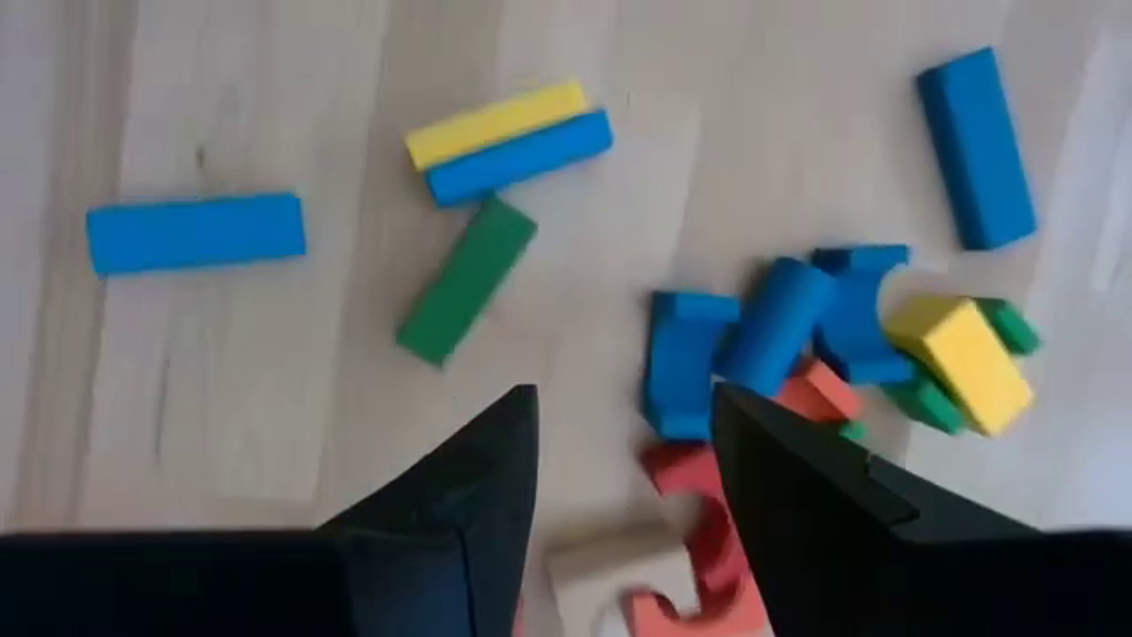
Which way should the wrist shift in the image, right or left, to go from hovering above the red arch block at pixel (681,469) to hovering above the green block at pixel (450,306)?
Left.
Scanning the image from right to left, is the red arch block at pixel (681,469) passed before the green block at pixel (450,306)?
Yes.
